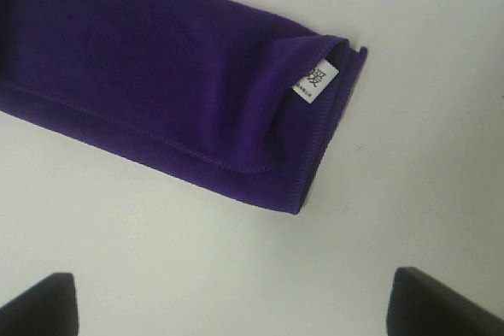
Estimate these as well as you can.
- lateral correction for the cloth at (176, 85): left
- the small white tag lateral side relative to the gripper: right
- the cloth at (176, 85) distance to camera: 280 millimeters
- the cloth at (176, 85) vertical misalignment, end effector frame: up 36 millimeters
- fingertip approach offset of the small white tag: 175 millimeters
